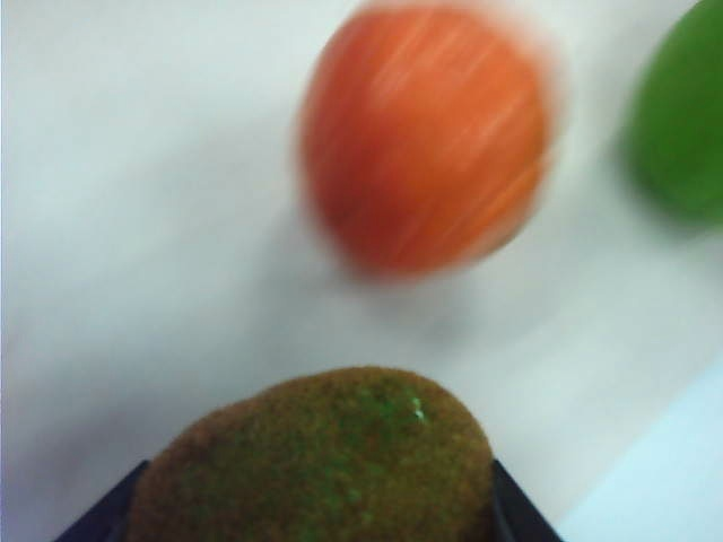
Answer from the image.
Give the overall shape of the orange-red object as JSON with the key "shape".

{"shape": "round"}

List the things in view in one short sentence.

There is a fuzzy brown-green fruit in a dark gripper, a blurred round orange-red object and part of a smooth green object on a pale surface.

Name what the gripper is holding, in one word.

Kiwi

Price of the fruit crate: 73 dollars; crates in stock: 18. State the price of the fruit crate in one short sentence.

The fruit crate costs 73 dollars.

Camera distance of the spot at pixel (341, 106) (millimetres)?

118 millimetres

